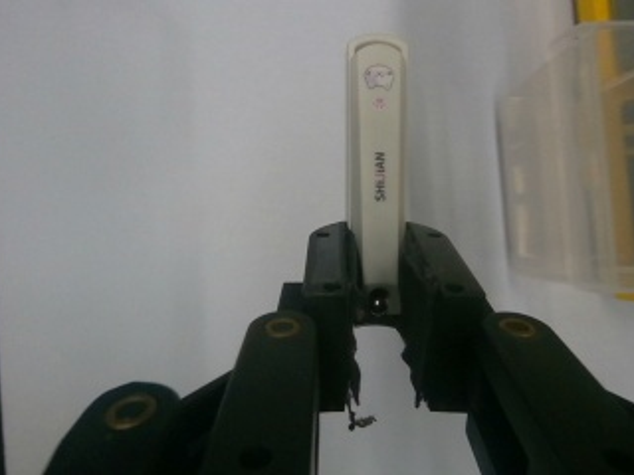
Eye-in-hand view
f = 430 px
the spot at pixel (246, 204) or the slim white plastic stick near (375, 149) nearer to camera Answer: slim white plastic stick near (375, 149)
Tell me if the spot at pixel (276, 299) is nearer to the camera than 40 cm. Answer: Yes.
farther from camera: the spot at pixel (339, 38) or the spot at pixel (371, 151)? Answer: spot at pixel (339, 38)
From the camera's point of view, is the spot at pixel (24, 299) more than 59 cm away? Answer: No.
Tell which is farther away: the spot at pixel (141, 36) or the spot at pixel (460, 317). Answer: spot at pixel (141, 36)
